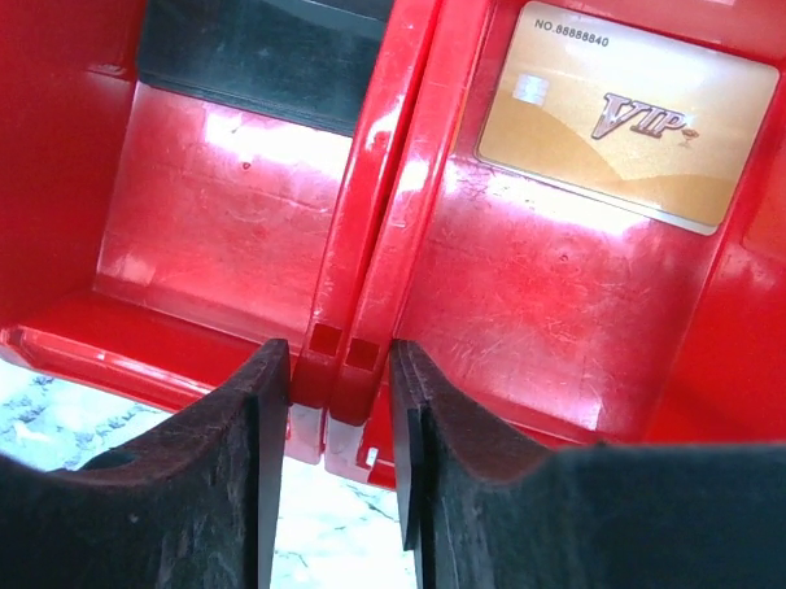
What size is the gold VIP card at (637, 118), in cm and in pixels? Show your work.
Physical size ≈ 9.0 cm
Edge pixels: (500, 75), (749, 154)
Size in the image = √((749 − 500)² + (154 − 75)²) = 261 px
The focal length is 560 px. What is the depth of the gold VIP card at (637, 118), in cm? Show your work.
Distance from the camera = focal length × physical size ÷ size in the image = 560 × 9.0 ÷ 261 = 19.3 cm
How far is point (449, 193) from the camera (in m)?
0.205
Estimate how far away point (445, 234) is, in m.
0.207
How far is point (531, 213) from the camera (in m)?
0.203
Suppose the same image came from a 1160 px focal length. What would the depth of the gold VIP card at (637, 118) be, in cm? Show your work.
Distance from the camera = focal length × physical size ÷ size in the image = 1160 × 9.0 ÷ 261 = 40.0 cm
